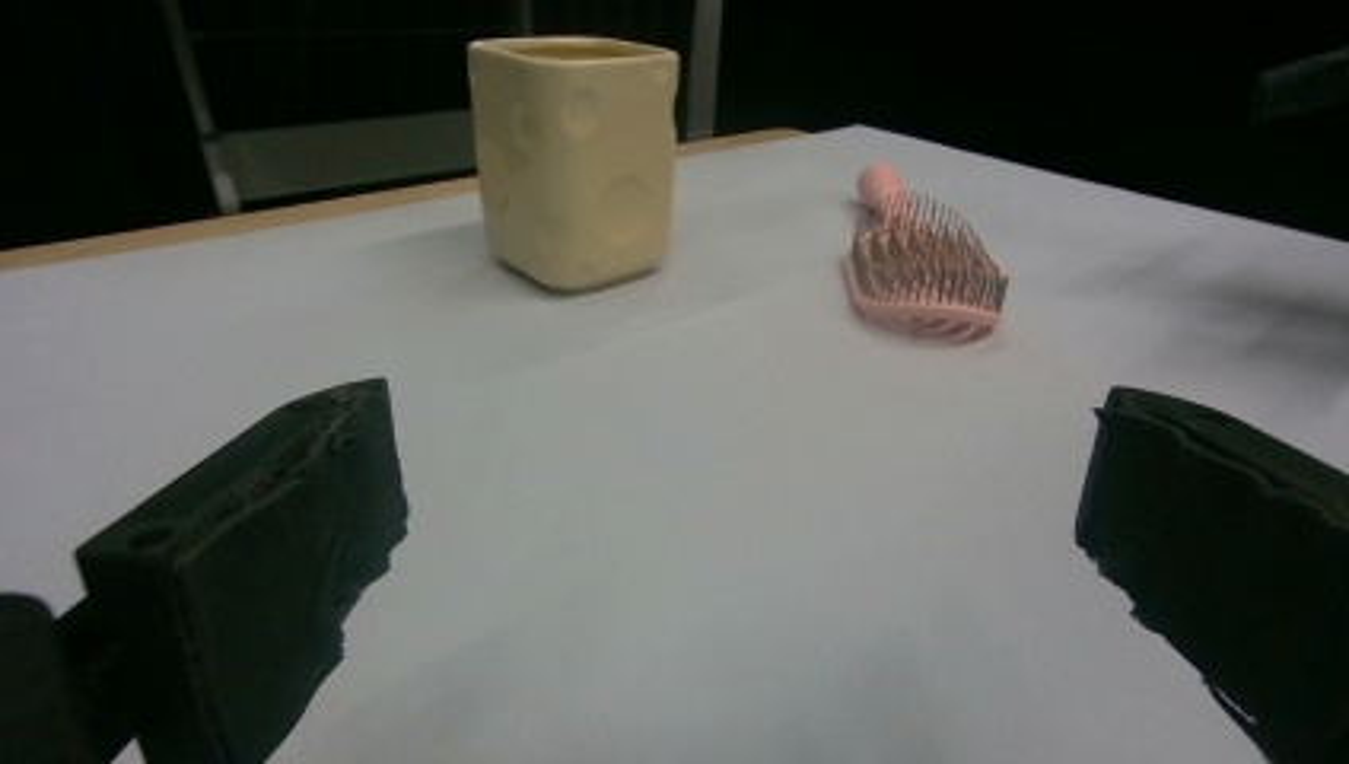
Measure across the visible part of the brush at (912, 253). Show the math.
Real size ≈ 7.8 cm
Opposite edges: (854, 242), (1001, 270)
Size in the image = √((1001 − 854)² + (270 − 242)²) = 150 px
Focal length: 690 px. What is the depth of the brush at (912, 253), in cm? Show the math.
Distance = focal length × real size / size in the image = 690 × 7.8 / 150 = 35.9 cm
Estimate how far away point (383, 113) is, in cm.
166.6
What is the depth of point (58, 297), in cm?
31.8
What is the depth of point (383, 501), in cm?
8.5
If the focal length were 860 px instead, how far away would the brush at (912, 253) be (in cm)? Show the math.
Distance = focal length × real size / size in the image = 860 × 7.8 / 150 = 44.7 cm
